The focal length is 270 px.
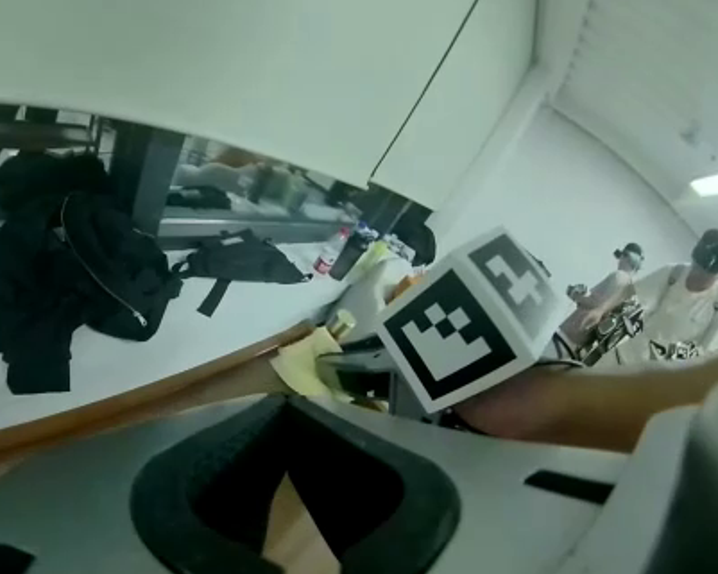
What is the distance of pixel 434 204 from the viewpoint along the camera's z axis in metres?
2.270

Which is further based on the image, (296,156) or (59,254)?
(296,156)

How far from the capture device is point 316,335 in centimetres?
26.8

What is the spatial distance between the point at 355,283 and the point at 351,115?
0.642 metres

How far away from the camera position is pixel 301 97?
53.0 cm

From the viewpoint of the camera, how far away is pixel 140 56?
0.225 metres

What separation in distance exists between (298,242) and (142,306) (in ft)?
2.768

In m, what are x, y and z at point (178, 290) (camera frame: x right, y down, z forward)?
(-0.414, 0.014, 0.533)

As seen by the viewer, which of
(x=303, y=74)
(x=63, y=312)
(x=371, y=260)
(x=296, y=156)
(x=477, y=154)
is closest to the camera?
(x=63, y=312)

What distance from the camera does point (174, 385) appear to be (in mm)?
157

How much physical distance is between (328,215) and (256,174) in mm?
548

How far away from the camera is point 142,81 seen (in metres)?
0.253

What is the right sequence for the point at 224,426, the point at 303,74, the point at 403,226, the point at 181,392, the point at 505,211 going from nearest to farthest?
the point at 224,426, the point at 181,392, the point at 303,74, the point at 403,226, the point at 505,211

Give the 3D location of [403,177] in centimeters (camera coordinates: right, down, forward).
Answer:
(24.4, -54.8, 135.0)

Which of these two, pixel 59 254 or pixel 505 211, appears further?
pixel 505 211

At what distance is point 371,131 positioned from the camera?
0.849 m

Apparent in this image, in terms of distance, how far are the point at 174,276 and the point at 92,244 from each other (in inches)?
8.37

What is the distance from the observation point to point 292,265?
0.896 m

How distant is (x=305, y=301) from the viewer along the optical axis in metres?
0.892

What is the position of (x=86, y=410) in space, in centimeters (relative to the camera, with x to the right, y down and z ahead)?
(-15.4, 8.1, 10.2)

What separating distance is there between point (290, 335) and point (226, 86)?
46.1 cm

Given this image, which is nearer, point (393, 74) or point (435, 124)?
point (393, 74)

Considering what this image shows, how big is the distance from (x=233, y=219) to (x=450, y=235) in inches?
91.26
